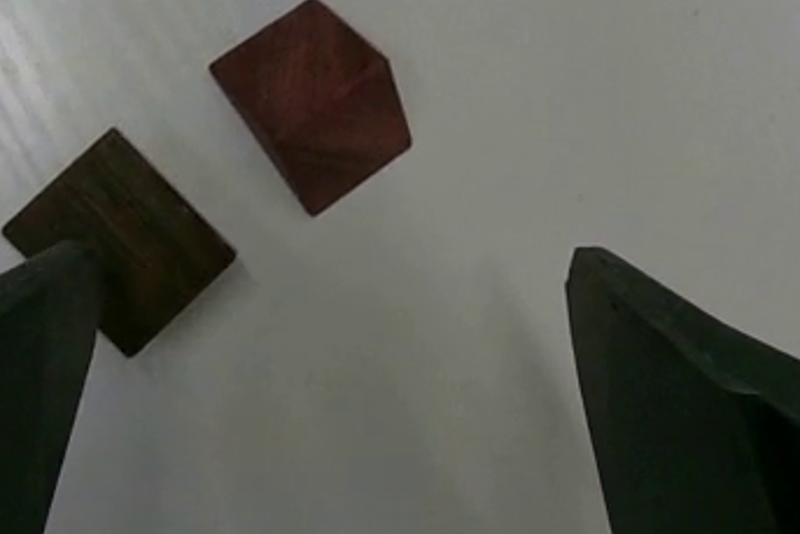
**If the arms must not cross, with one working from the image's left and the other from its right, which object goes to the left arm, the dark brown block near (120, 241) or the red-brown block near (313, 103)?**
the dark brown block

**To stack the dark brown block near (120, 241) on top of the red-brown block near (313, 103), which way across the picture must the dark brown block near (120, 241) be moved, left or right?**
right

